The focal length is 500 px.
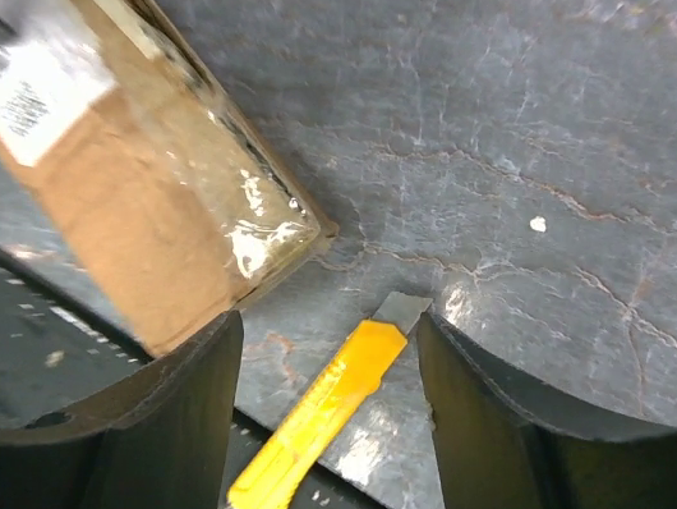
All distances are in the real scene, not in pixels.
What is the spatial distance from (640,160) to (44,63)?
24.0 centimetres

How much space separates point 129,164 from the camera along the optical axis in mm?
165

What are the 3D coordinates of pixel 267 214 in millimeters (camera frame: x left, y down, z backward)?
(23, -13, -163)

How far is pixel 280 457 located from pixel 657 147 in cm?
21.9

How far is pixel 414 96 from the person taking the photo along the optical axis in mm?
229

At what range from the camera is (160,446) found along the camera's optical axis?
8.0 centimetres

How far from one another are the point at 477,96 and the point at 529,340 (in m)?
0.11

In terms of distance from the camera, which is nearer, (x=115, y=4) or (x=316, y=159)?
(x=115, y=4)

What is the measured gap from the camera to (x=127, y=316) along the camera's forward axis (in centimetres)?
17.1

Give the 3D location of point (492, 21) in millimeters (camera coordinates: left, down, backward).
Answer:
(-69, -105, -224)

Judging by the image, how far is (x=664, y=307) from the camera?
221 millimetres

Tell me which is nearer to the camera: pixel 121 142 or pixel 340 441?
pixel 121 142

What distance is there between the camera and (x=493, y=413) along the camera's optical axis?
0.08m

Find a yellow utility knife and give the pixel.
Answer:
[319,438]

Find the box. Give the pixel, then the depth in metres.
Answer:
(121, 201), 0.166 metres

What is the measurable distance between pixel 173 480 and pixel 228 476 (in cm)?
17.5

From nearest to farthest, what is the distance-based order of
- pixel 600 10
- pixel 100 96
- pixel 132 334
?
1. pixel 100 96
2. pixel 600 10
3. pixel 132 334

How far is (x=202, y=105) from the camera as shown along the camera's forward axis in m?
0.16

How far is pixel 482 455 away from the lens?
8.8 cm
